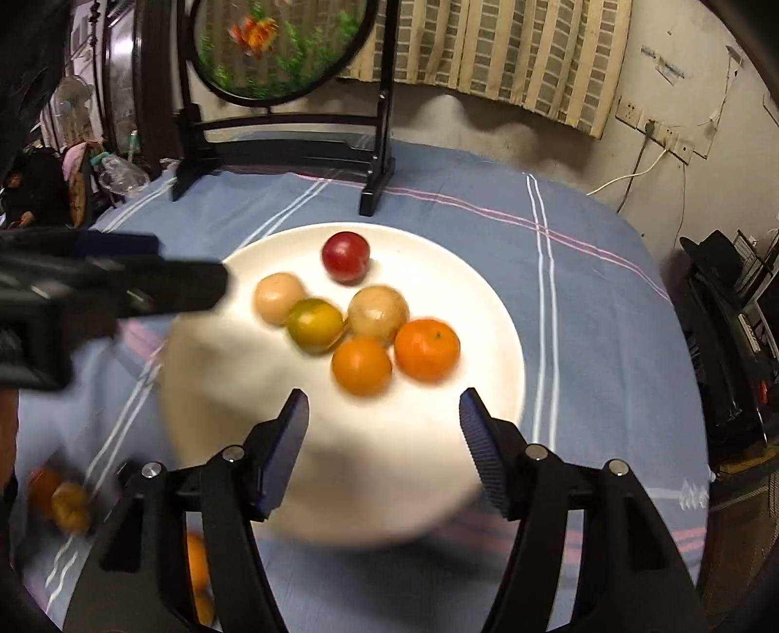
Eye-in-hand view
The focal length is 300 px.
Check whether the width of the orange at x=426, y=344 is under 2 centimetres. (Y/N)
N
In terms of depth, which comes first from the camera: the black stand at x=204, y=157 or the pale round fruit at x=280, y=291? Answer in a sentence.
The pale round fruit sits closer.
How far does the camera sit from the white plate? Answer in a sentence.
It's roughly 16.5 centimetres from the lens.
